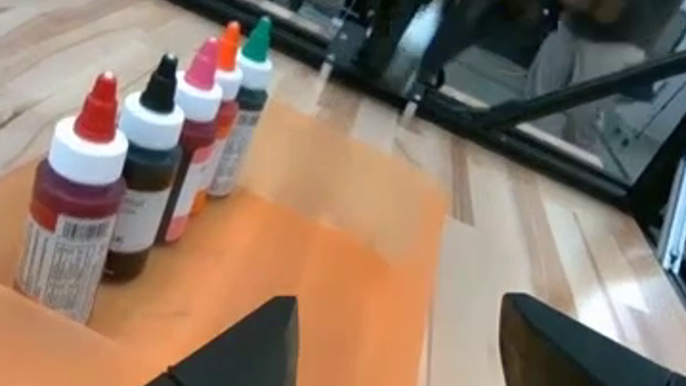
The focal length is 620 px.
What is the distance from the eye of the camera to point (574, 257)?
58.8 centimetres

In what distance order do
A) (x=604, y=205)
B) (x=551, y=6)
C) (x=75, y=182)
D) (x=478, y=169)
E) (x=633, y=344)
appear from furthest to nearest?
(x=604, y=205), (x=478, y=169), (x=633, y=344), (x=551, y=6), (x=75, y=182)

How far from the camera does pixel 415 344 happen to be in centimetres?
27.7

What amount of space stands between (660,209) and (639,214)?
0.082 feet

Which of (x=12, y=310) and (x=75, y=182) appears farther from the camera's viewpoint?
(x=75, y=182)

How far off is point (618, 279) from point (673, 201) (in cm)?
17.9

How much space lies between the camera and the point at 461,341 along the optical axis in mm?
405

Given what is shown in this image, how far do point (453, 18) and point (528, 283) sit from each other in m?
0.252

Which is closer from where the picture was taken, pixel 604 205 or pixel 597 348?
pixel 597 348

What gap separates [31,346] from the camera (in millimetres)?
214

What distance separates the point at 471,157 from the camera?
0.702 m

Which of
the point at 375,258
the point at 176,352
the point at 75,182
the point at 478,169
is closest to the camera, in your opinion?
the point at 75,182

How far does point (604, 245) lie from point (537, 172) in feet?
0.459

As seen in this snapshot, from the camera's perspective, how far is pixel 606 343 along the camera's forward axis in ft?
0.269

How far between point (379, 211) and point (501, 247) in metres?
0.157

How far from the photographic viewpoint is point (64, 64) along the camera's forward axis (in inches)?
19.51

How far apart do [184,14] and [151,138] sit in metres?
0.472

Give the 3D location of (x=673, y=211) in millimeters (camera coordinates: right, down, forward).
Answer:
(374, 21, 692)

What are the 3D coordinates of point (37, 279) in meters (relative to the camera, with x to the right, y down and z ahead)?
(-0.127, 0.036, 0.257)

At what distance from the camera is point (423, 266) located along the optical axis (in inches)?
14.22

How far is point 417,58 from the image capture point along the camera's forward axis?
1.194ft

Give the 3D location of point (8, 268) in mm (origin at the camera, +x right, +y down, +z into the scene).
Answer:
(-145, 33, 266)
